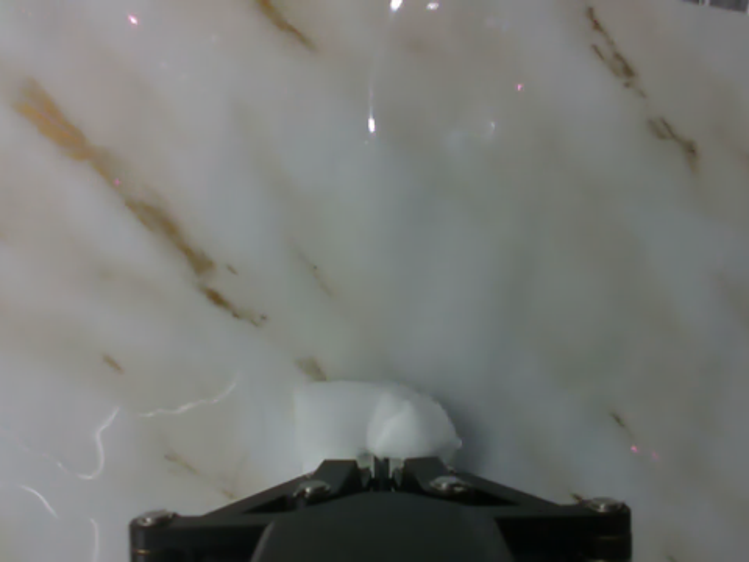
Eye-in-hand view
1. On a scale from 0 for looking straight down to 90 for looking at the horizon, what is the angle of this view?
about 3 deg
